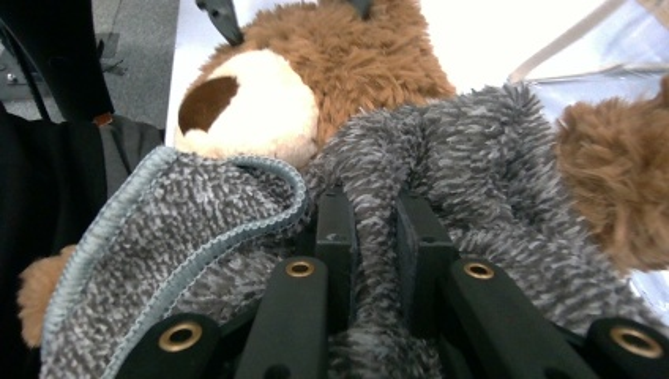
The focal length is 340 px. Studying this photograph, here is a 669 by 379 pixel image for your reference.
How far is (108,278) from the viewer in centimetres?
8.4

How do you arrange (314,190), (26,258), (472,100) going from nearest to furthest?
(314,190), (472,100), (26,258)

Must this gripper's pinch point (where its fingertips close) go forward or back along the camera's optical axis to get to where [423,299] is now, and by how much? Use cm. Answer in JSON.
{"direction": "back", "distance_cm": 3.9}

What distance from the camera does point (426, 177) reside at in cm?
10.7

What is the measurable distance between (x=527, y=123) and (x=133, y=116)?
124.0 cm

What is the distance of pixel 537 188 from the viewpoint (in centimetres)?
10.3

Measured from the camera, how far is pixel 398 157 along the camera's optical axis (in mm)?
107

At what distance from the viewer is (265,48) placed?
15.1cm

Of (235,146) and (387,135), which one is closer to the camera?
(387,135)

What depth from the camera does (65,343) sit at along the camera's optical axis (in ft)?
0.254

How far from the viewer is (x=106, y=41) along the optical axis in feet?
4.182

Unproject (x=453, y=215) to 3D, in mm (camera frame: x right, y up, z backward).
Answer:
(35, -8, -100)

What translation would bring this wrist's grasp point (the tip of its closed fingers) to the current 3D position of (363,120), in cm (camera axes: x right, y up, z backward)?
(0.2, 3.1, -0.9)

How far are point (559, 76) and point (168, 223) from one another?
34.5cm

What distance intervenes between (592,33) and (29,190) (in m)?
0.527

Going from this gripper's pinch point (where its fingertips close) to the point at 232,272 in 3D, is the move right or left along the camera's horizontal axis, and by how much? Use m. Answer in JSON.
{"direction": "left", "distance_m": 0.034}

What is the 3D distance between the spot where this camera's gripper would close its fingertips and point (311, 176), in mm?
20

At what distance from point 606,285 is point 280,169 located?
9.3 cm

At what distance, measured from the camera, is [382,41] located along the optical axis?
152 millimetres

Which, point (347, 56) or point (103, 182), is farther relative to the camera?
point (103, 182)

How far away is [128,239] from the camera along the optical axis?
8.8 cm

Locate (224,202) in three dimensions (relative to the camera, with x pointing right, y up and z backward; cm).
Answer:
(-3.0, -0.4, -9.4)

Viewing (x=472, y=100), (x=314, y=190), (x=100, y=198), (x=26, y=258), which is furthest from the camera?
(x=100, y=198)

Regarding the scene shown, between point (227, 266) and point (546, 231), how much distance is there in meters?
0.088

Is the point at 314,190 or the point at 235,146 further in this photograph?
the point at 235,146

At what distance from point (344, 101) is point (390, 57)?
0.030 meters

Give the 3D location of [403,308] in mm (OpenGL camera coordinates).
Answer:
(16, -28, -79)
